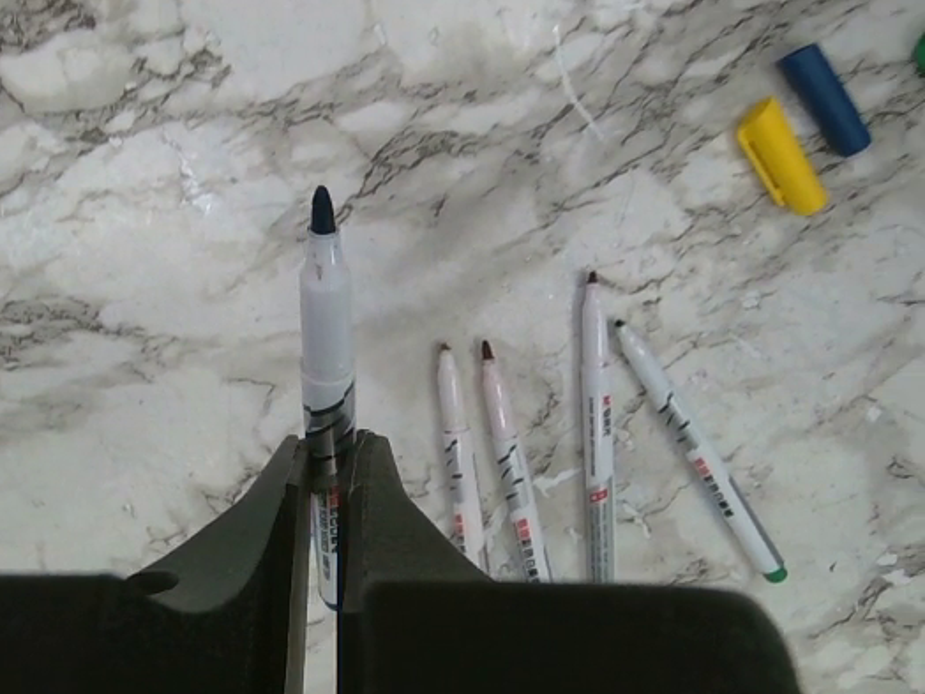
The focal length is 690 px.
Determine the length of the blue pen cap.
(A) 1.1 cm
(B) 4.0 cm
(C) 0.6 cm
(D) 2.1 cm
B
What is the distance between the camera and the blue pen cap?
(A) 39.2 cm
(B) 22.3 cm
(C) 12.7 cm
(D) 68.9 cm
B
